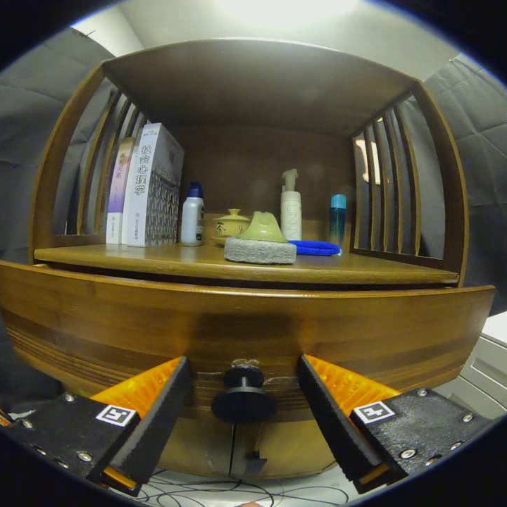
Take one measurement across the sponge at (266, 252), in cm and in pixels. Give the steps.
Real size ~ 6.9 cm
Opposite edges: (225, 248), (295, 255)
Size in pixels = sqrt((295 - 225)**2 + (255 - 248)**2) = 70 px
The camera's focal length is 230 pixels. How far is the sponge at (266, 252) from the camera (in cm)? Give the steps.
Depth = focal length * real size / size in pixels = 230 * 6.9 / 70 = 22.7 cm
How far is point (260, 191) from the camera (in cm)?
53.0
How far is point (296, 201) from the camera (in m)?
0.456
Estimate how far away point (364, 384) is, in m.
0.092
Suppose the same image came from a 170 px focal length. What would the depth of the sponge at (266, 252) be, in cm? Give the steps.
Depth = focal length * real size / size in pixels = 170 * 6.9 / 70 = 16.8 cm
